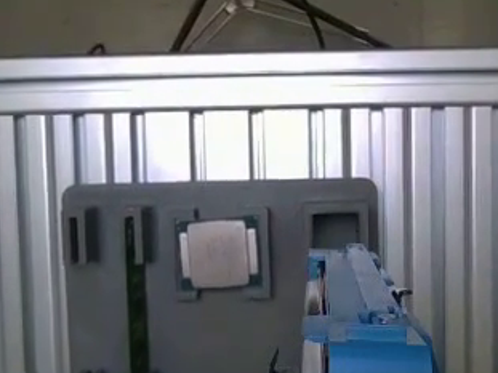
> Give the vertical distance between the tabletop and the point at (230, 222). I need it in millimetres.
23 mm
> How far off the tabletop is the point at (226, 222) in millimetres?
23 mm
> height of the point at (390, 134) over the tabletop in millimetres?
0 mm
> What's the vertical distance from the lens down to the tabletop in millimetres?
418 mm
